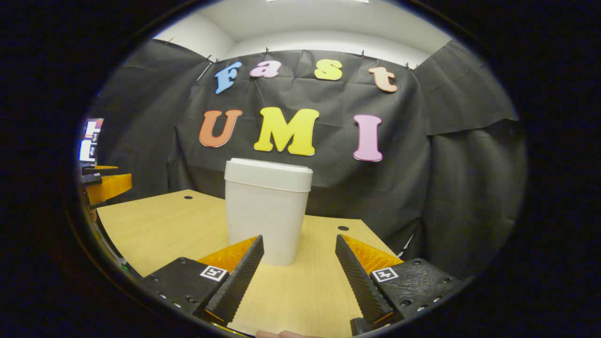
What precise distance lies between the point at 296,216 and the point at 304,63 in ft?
3.741

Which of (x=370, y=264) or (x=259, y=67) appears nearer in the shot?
(x=370, y=264)

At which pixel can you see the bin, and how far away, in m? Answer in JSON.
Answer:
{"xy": [266, 211], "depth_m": 0.308}

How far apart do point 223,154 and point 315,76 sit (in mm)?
835

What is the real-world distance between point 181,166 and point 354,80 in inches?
54.90

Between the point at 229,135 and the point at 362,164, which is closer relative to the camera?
the point at 362,164

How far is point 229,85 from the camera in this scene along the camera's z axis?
0.840 metres

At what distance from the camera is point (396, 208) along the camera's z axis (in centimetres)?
74.4

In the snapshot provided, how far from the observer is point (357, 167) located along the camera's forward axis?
0.765 metres

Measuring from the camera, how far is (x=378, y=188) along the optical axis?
2.501 feet

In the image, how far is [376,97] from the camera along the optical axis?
0.737 metres

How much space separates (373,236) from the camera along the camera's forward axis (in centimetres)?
57.0

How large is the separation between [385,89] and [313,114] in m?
0.542

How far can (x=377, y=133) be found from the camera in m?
0.731

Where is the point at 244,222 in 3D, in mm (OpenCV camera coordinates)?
(-133, 126, 311)

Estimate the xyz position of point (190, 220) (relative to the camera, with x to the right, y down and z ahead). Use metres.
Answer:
(-0.450, 0.210, 0.450)

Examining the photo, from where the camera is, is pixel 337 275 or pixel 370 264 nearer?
pixel 370 264

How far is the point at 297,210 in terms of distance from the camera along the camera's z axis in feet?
1.031
